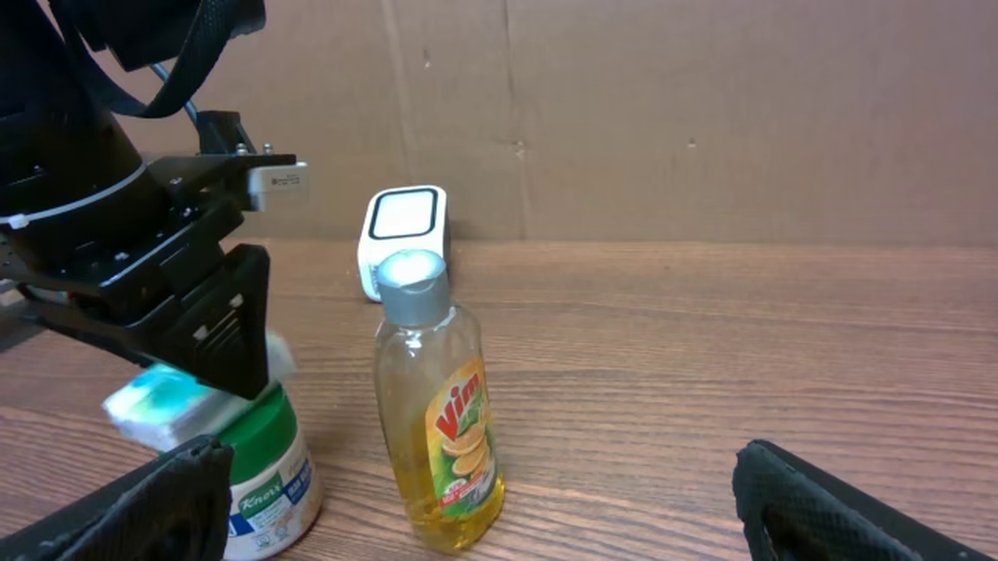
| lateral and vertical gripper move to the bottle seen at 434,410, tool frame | 0.03 m to the left, 0.08 m down |
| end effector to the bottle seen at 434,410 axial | 0.11 m |
